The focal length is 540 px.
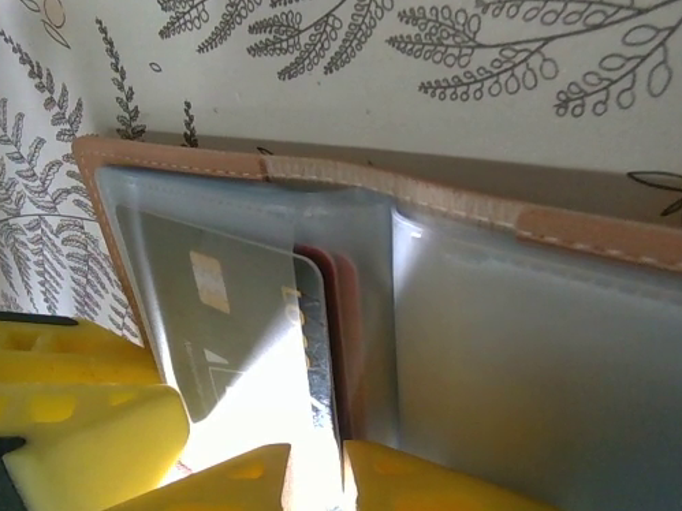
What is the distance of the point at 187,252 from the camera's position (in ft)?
0.332

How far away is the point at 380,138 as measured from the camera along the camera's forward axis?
83 millimetres

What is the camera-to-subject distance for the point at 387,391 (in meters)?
0.090

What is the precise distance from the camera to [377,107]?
81mm

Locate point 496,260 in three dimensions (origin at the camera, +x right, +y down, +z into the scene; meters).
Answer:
(0.020, 0.001, 0.069)

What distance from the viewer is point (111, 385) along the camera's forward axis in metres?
0.116

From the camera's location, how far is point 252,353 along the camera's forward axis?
0.101 metres

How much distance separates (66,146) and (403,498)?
0.385ft

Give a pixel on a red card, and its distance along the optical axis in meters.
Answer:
[345, 334], 0.086 meters

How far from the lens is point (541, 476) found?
0.077 meters

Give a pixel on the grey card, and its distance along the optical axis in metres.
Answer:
(219,327), 0.104 metres

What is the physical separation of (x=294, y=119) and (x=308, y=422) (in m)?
0.055

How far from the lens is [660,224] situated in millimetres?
66

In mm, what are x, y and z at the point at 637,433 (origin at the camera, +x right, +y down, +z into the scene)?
(36, 22, 66)

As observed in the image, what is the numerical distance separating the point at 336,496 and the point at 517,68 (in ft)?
0.274

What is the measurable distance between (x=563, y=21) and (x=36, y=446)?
0.352ft

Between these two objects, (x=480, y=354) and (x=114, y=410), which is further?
(x=114, y=410)

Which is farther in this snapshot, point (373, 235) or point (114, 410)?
point (114, 410)

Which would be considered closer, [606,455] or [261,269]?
[606,455]
